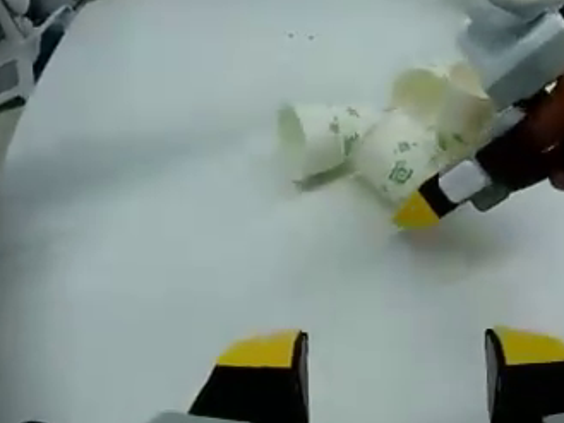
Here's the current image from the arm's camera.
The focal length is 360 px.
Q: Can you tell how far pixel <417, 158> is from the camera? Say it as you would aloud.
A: Twenty-eight centimetres
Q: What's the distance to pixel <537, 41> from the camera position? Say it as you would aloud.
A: Fourteen centimetres
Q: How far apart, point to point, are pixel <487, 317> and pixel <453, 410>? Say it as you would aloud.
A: Eight centimetres
